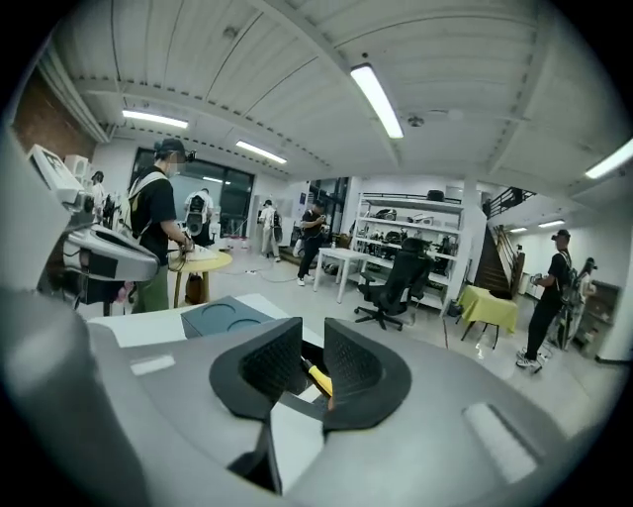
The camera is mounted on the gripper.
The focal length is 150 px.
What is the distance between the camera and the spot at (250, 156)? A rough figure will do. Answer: Looking through the camera, the spot at (250, 156) is about 3.9 m away.
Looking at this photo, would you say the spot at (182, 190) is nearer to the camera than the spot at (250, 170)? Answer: Yes
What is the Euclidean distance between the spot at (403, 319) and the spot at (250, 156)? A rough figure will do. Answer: A string stretched from the spot at (403, 319) to the spot at (250, 156) would measure 5.4 m.
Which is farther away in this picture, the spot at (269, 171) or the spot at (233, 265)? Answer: Out of the spot at (269, 171) and the spot at (233, 265), the one further from the camera is the spot at (269, 171).
